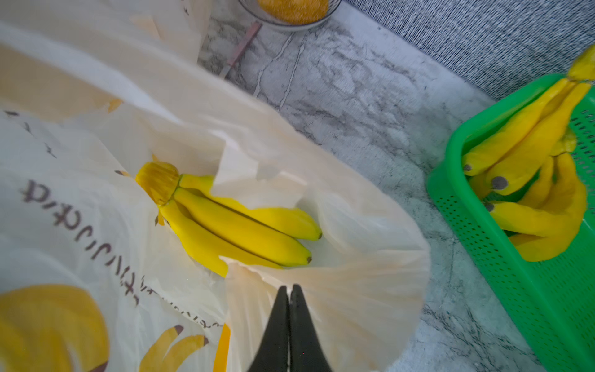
**Question:** Relative to the gripper's current aim, how far over and up or down is the bowl at (288,26)? (in inches) No need to be exact.
**Answer:** 0 inches left, then 6 inches up.

**Question:** How far in front of the tool tip does the banana at (267,243) sit along the approach axis, ignoring sideways offset? (in inches) No need to be exact.
**Answer:** 4 inches.

**Question:** From the tips of the fingers, how far forward along the approach axis is the bowl at (288,26)? (in inches) No need to be exact.
**Answer:** 16 inches.

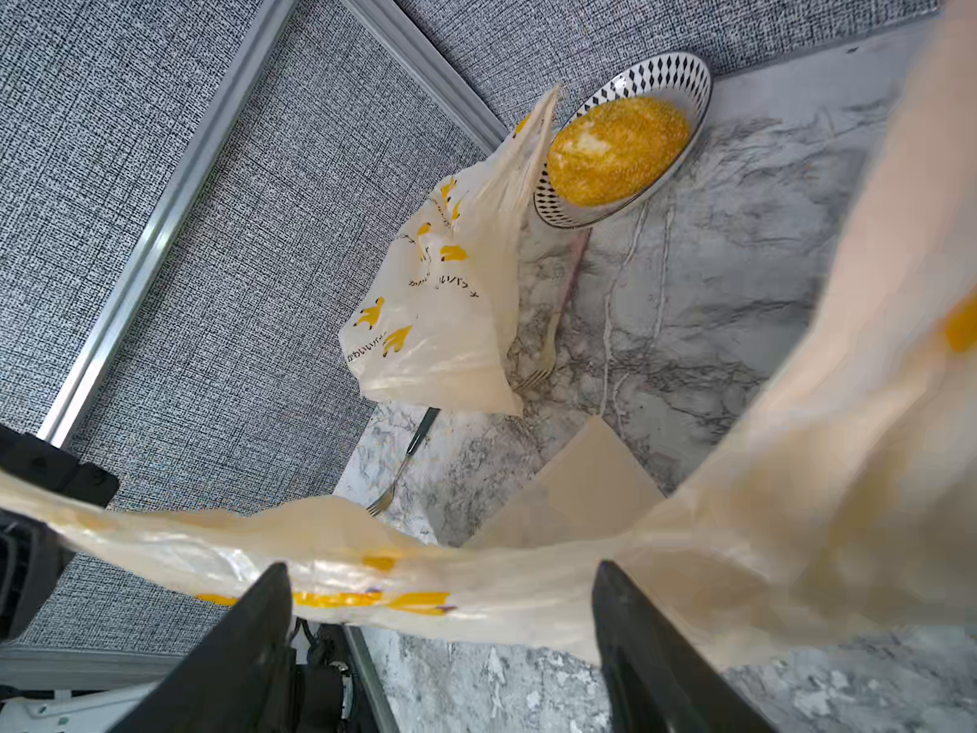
**Question:** How far in front of the tool tip does the bag at (426,337) sit along the approach axis, ignoring sideways offset? (in inches) No need to be exact.
**Answer:** 13 inches.

